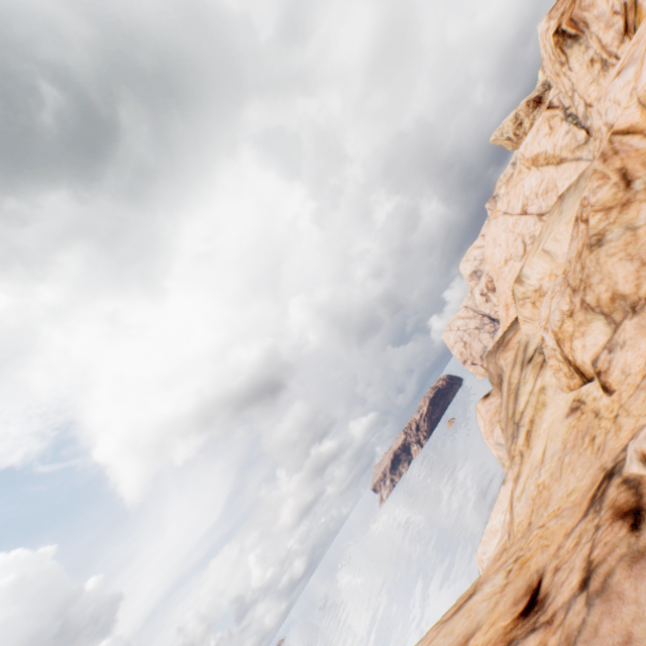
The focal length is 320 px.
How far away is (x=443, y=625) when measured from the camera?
21.3ft

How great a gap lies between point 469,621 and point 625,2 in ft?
51.6

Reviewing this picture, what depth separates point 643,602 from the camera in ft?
9.55

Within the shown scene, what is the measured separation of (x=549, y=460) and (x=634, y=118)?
810 centimetres

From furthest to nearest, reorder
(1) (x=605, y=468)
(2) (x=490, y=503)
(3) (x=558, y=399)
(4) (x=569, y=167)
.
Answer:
(2) (x=490, y=503), (4) (x=569, y=167), (3) (x=558, y=399), (1) (x=605, y=468)

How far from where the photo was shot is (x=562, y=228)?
9.31m

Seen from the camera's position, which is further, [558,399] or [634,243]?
[558,399]

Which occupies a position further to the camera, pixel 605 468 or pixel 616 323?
pixel 616 323

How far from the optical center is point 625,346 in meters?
6.75

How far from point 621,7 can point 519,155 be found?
13.3 meters

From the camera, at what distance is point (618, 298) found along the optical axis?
23.5ft

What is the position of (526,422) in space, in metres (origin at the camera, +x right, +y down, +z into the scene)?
(6.94, 3.39, 11.02)

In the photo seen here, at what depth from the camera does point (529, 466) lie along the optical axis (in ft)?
30.7

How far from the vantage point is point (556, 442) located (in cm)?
823

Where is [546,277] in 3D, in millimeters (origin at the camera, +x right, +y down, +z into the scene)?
(7392, -1519, 10680)

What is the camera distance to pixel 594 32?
1054cm

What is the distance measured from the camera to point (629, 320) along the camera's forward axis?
22.6 feet

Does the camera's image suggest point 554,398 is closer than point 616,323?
No

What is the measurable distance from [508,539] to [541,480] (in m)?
2.90

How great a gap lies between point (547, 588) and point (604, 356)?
5.24 meters

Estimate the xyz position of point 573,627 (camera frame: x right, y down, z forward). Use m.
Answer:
(2.54, 3.08, 3.27)

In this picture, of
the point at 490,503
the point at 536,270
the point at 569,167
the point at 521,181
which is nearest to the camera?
the point at 536,270

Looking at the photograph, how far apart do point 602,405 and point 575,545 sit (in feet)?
12.1
